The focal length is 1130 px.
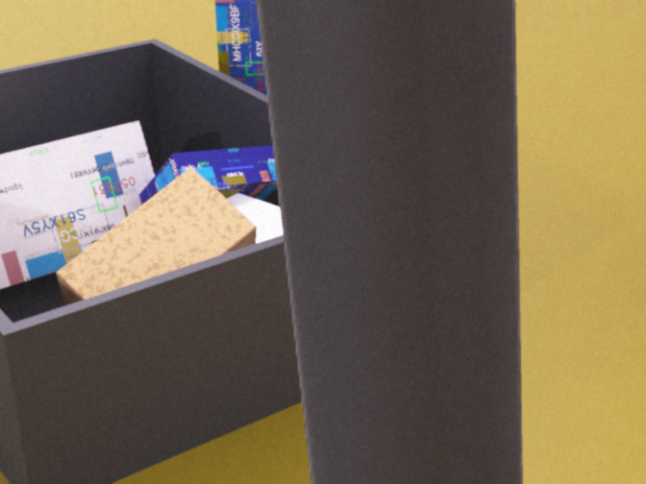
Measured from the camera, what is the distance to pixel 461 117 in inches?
10.03

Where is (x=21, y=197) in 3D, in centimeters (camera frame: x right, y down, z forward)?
(-21.7, -3.2, 82.2)

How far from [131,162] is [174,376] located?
0.256 metres

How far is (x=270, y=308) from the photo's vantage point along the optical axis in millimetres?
684

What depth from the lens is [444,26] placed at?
0.801 feet

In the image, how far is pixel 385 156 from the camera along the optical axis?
255mm

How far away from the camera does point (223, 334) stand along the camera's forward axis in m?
0.670

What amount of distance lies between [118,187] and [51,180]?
0.052m

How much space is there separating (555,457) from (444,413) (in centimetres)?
41.6

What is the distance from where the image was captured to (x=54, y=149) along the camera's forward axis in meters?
0.836

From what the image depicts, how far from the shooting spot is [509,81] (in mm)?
263

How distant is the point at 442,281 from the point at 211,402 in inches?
17.15

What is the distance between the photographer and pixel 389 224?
0.860 feet

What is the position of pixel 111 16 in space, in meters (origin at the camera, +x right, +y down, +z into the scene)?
(-0.281, -0.299, 1.508)

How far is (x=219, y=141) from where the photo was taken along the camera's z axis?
37.81 inches

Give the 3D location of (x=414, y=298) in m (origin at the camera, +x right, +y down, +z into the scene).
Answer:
(0.022, 0.013, 0.270)
